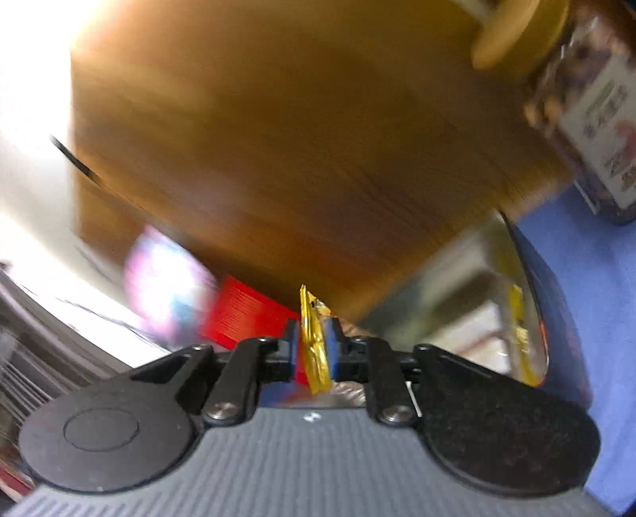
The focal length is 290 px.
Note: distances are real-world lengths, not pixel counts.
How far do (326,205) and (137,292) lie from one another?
30.3 cm

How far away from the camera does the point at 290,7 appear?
0.591 feet

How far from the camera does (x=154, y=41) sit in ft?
0.693

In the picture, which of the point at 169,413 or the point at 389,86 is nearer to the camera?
the point at 169,413

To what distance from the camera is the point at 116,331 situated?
27.00 inches

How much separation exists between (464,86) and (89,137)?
1.576 feet

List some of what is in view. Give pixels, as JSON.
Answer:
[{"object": "open metal tin", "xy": [468, 286]}, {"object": "gold lid", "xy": [522, 33]}, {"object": "clear peanut packet", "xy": [313, 346]}]

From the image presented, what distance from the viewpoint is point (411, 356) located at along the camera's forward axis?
0.085 m

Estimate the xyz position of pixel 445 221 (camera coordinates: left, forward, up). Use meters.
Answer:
(-0.159, 0.318, 0.039)

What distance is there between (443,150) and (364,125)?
8.1 cm

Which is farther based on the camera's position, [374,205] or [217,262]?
[217,262]

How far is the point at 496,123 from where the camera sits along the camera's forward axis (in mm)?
217

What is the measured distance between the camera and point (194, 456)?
4.2 cm

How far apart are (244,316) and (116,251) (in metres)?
0.363

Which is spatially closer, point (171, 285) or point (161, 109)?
point (161, 109)

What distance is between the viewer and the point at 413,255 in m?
0.368

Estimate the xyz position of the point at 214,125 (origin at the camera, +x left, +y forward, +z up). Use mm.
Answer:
(102, 284, 139)

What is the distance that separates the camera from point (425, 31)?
6.89 inches
